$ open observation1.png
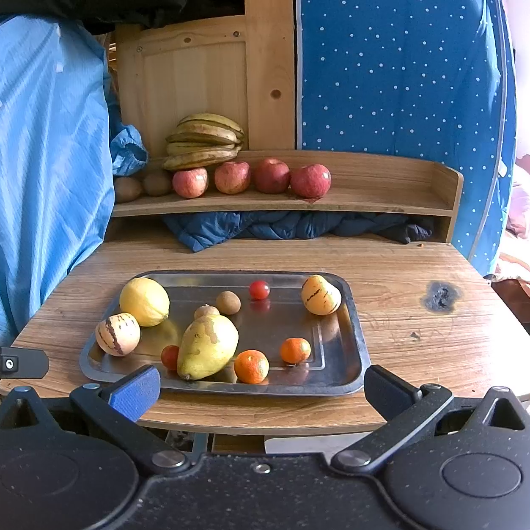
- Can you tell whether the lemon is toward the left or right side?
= left
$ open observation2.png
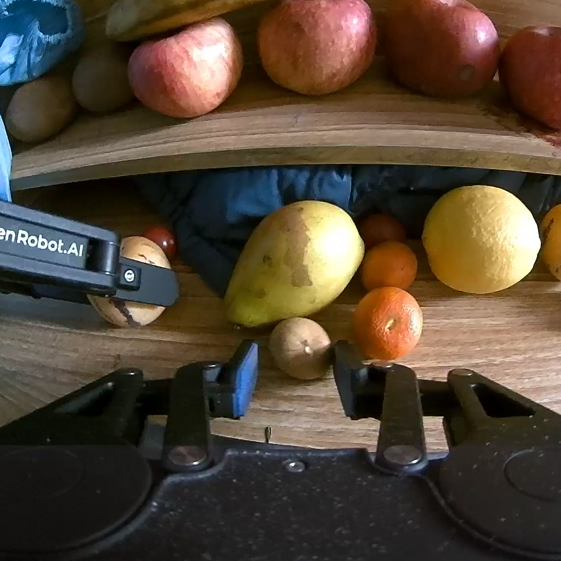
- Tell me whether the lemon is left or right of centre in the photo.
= right
